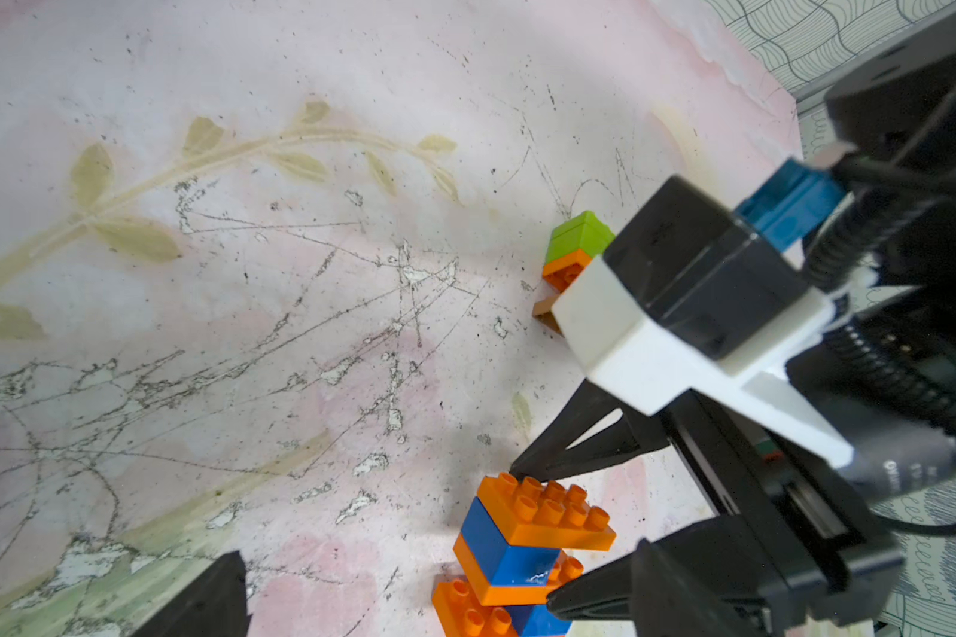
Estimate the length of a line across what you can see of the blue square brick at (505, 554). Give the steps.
Actual span ≈ 4.4 cm
Edges: (462, 527), (547, 581)
Span in pixels = √((547 - 462)² + (581 - 527)²) = 101 px
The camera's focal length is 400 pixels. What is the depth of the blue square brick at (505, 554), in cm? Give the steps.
Distance from the camera = focal length · actual span / span in pixels = 400 · 4.4 / 101 = 17.4 cm
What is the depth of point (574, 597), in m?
0.152
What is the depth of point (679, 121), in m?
0.418
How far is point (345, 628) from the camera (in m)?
0.180
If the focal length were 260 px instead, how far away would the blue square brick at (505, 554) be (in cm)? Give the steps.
Distance from the camera = focal length · actual span / span in pixels = 260 · 4.4 / 101 = 11.3 cm
